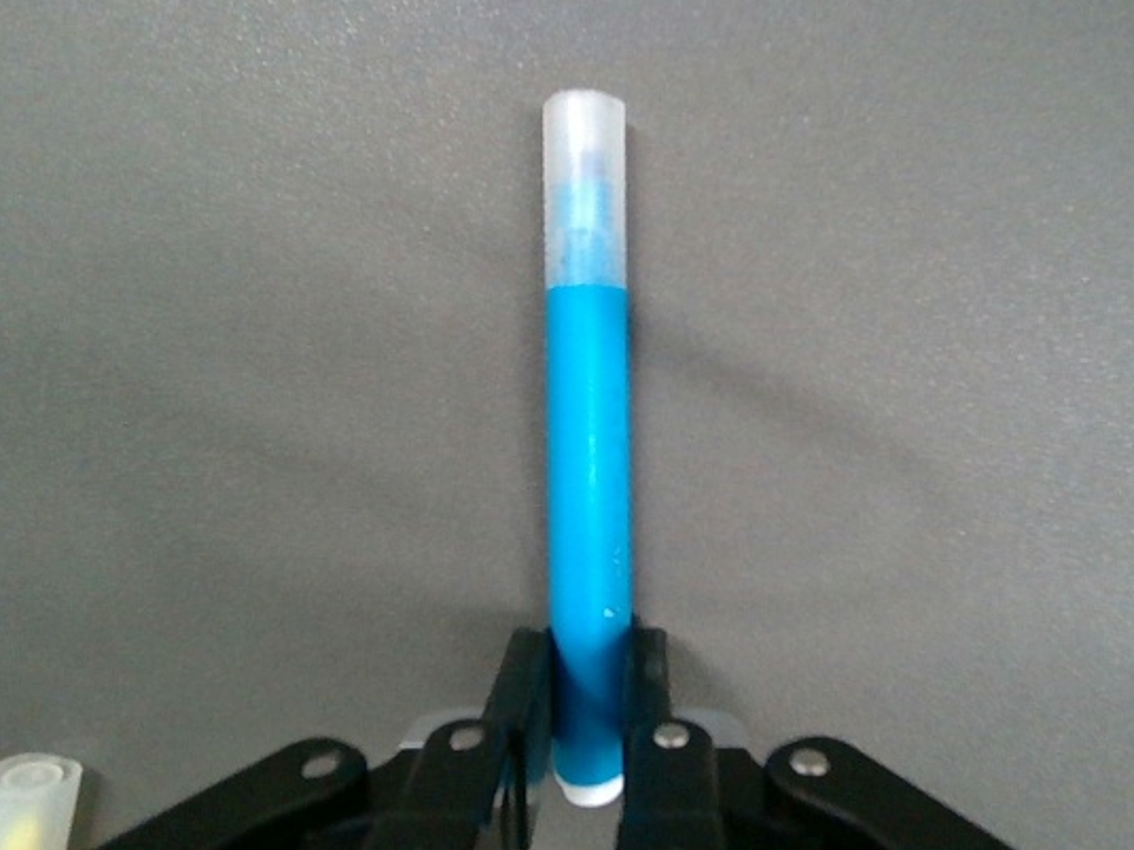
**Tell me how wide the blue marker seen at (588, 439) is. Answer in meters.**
Approx. 0.015 meters.

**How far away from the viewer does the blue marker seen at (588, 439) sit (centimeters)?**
Approx. 15.0 centimeters.

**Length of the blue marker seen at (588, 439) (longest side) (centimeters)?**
Approx. 13.3 centimeters.

